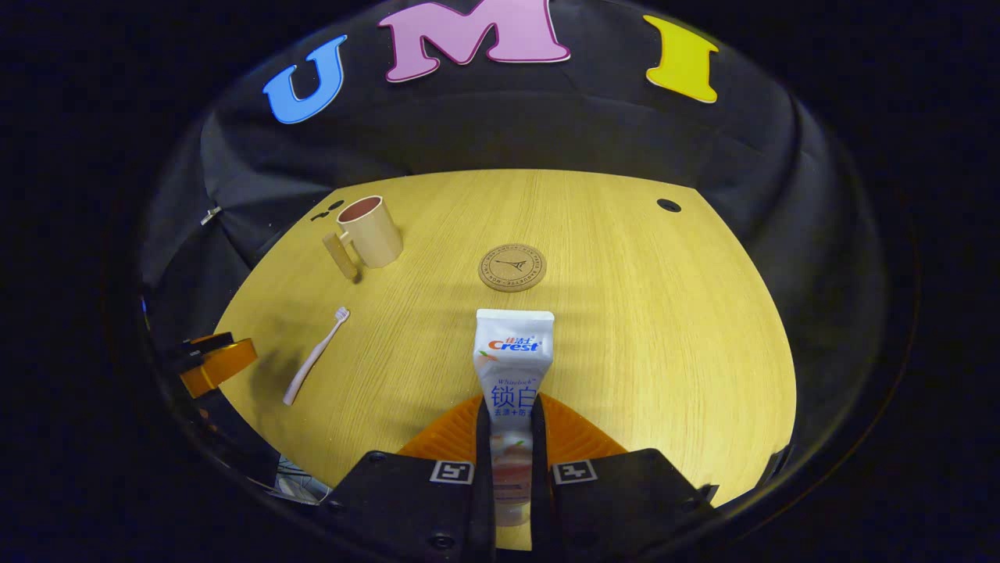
(1) Ignore everything else; how wide is the coaster?
Solution: ~9.2 cm
(2) distance from camera to the coaster?
Solution: ~34.8 cm
(3) distance camera the toothpaste
Solution: ~11.8 cm
(4) Can you estimate how far the desk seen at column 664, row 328 is from the toothpaste seen at column 513, row 352?
Solution: ~24.0 cm
